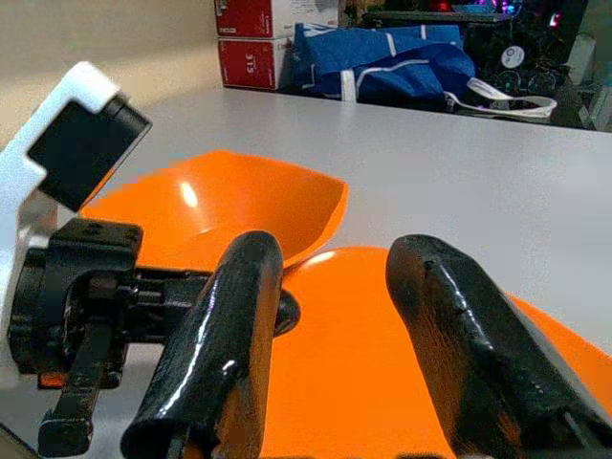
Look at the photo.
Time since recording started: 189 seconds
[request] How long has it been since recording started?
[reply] 189 seconds
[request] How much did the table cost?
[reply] The photo doesn't show what the table cost, so I can't tell.
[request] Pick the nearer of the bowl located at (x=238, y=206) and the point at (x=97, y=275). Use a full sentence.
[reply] Comparing the bowl located at (x=238, y=206) and the point at (x=97, y=275), the smaller distance from the camera belongs to the point at (x=97, y=275).
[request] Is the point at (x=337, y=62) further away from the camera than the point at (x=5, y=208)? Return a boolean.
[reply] True
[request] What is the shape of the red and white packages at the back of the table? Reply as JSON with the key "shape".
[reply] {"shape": "rectangular box"}
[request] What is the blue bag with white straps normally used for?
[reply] Carrying things
